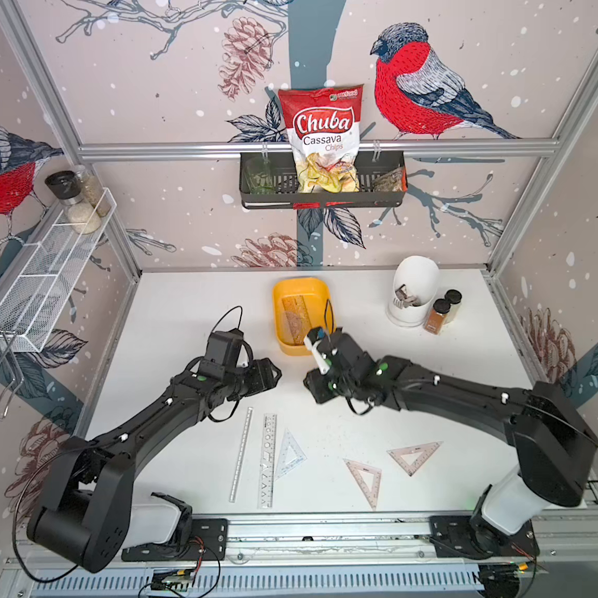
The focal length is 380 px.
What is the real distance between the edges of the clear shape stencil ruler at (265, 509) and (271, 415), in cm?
19.7
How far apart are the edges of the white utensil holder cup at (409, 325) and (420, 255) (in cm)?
19.9
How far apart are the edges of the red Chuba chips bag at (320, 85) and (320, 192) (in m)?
0.22
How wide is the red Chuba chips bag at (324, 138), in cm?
16.0
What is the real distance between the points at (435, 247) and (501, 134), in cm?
38.2
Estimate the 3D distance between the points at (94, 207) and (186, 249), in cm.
38.3
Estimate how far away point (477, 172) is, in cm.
105.2
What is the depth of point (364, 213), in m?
1.15
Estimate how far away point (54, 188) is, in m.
0.80
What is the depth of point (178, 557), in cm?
72.2
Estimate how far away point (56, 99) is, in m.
0.84
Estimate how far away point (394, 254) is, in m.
1.22
